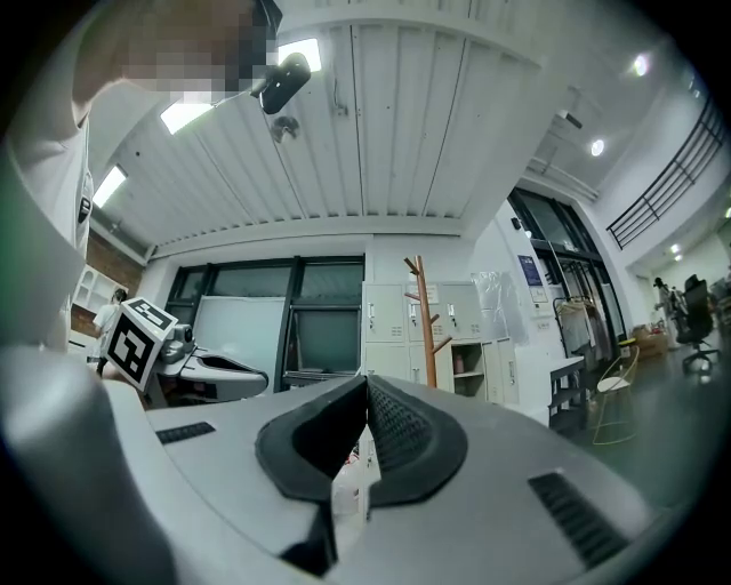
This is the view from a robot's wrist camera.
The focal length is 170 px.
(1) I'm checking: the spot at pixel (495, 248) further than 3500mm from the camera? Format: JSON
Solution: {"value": false}
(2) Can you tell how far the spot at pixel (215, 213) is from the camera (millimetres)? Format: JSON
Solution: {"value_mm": 1791}
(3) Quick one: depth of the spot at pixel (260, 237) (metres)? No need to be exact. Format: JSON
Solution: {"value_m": 2.04}
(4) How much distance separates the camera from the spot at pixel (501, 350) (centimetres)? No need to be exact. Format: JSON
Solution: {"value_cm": 91}
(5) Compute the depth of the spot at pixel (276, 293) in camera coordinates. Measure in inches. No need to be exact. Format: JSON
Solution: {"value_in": 86}
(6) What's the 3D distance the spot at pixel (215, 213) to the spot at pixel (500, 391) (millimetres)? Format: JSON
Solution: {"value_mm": 3529}
